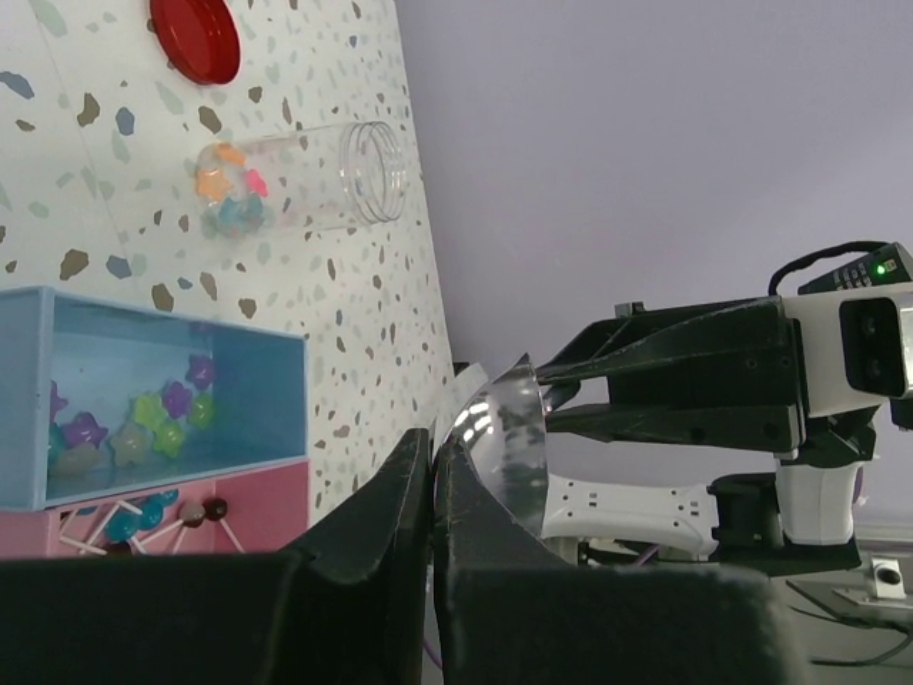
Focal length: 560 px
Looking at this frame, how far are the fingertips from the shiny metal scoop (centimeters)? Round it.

2 cm

